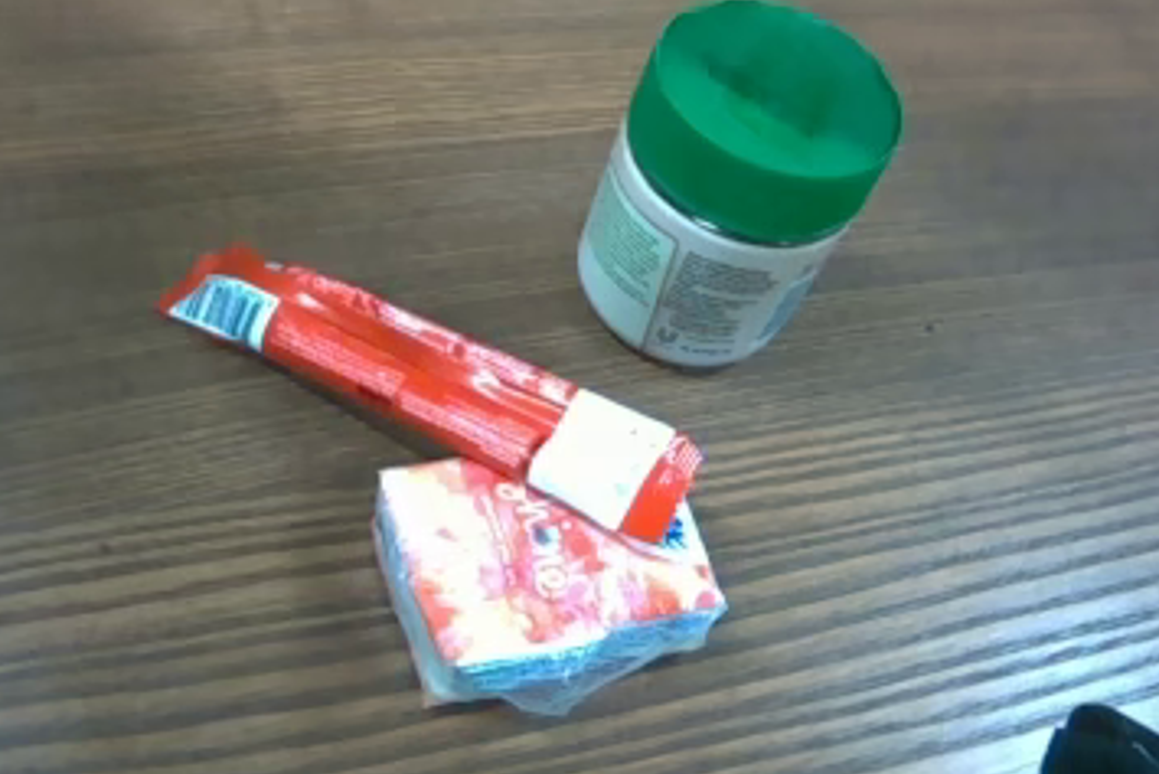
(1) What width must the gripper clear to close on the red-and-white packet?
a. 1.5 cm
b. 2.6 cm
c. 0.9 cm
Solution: b.
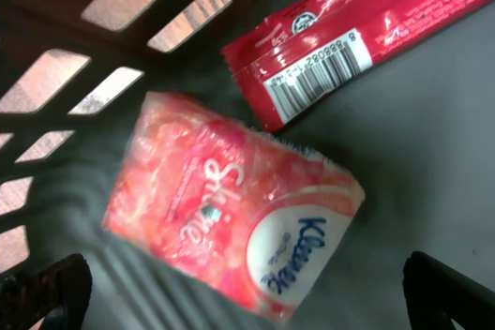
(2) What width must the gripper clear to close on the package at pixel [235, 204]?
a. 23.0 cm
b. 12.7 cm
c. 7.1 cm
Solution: c.
